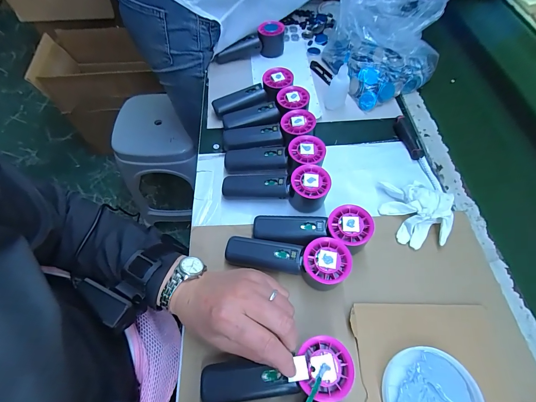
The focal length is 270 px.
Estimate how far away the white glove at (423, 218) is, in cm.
40.0
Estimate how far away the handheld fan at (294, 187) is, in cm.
41.0
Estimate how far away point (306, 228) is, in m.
0.342
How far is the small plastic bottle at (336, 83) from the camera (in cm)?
49.8
